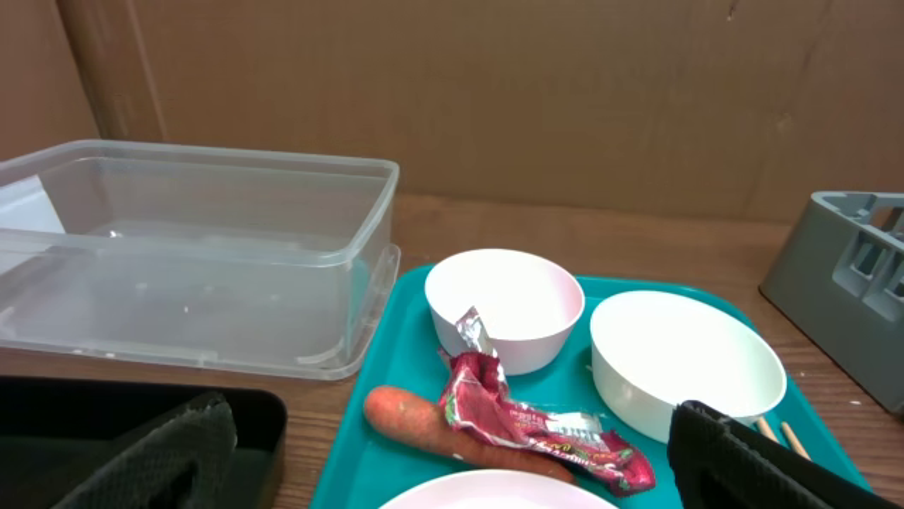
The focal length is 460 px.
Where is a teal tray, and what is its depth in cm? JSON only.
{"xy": [375, 467], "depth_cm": 26.6}
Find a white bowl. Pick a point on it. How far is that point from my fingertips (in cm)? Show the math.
Where the fingertips would meet: at (449, 418), depth: about 9.5 cm
White bowl: at (680, 354), depth: about 34.7 cm
Forward = object depth - fingertip depth = 34.7 - 9.5 = 25.2 cm
Right of the fingertips: about 17.3 cm
Down from the fingertips: about 4.1 cm
Total distance = sqrt(forward^2 + right^2 + down^2) = sqrt(25.2^2 + 17.3^2 + 4.1^2) = 30.8 cm
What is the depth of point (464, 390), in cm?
26.1
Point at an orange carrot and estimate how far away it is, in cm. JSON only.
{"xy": [403, 416], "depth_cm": 26.7}
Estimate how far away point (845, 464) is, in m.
0.270
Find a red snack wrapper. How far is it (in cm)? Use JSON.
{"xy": [567, 436], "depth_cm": 26.2}
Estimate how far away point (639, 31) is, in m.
0.513
